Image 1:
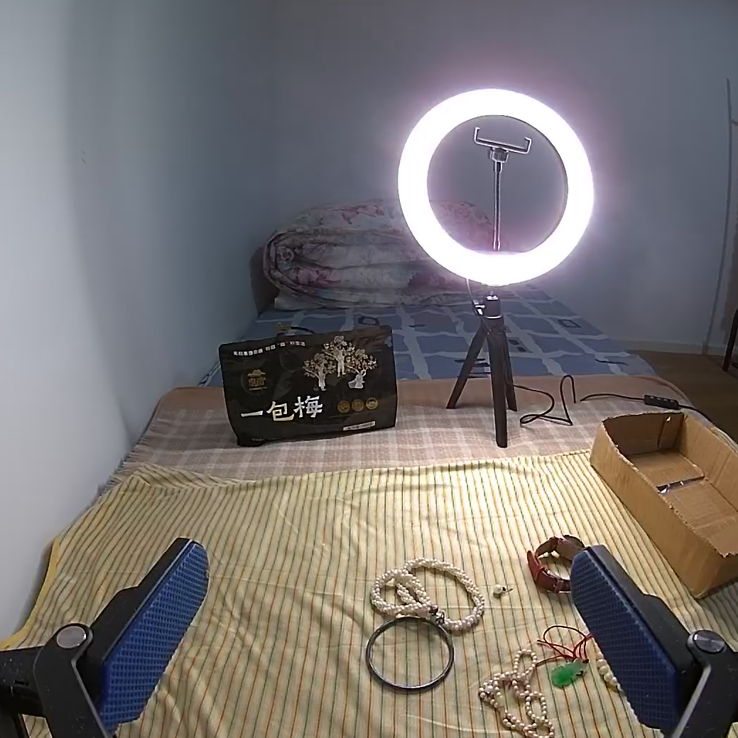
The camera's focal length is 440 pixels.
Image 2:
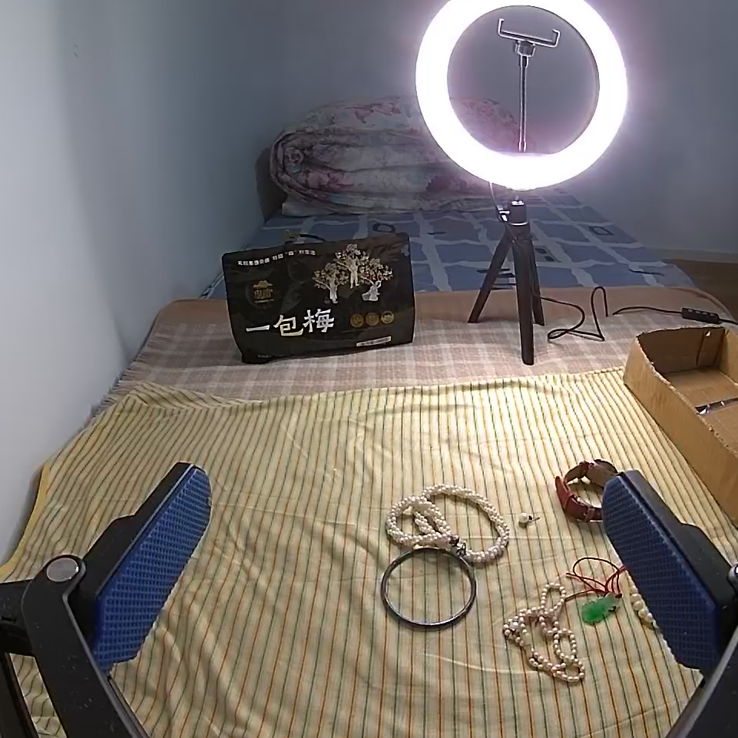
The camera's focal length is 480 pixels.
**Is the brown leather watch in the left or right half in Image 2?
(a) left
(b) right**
b

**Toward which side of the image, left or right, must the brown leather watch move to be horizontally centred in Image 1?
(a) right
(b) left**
b

